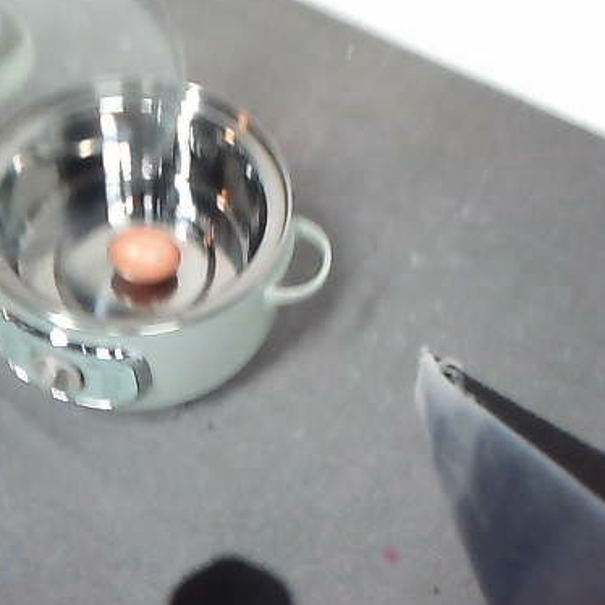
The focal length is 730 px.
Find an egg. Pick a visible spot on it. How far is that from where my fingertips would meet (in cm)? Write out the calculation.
Where the fingertips would meet: at (220, 373), depth ≈ 13.4 cm
Egg: at (141, 251), depth ≈ 55.9 cm
Ahead = object depth - fingertip depth = 55.9 - 13.4 = 42.5 cm
Right of the fingertips ≈ -6.1 cm
Down from the fingertips ≈ -1.1 cm
Straight-line distance = √(ahead² + right² + down²) = √(42.5² + (-6.1)² + (-1.1)²) = 42.9 cm
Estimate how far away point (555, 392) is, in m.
0.61
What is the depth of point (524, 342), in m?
0.64
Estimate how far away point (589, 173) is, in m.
0.76
